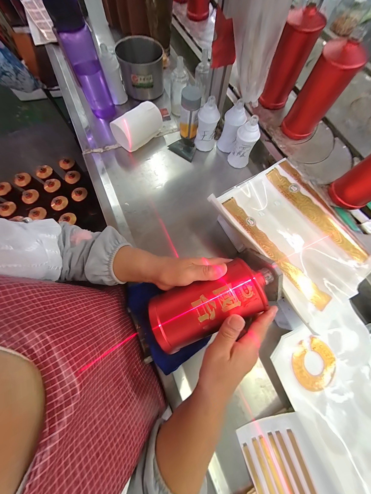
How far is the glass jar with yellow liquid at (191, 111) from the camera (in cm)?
45.5
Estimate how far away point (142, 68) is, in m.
0.47
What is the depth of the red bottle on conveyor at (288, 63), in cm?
43.7
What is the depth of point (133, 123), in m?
0.43
